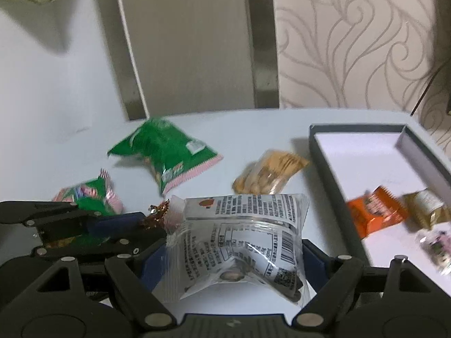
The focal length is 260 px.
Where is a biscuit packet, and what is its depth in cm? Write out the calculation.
Position in the image: (269, 173)
Opposite edges: (255, 161), (283, 188)
Apparent size = sqrt((283 - 255)^2 + (188 - 161)^2) = 39 px
True size ≈ 4.4 cm
Depth = focal length * true size / apparent size = 260 * 4.4 / 39 = 29.3 cm
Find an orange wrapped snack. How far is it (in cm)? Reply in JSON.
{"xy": [378, 215], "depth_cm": 22.3}
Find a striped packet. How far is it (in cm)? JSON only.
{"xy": [90, 195], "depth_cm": 25.3}
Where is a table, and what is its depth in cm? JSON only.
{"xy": [269, 122], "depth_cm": 43.5}
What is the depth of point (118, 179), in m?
0.354
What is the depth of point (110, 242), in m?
0.139
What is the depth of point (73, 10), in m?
0.442
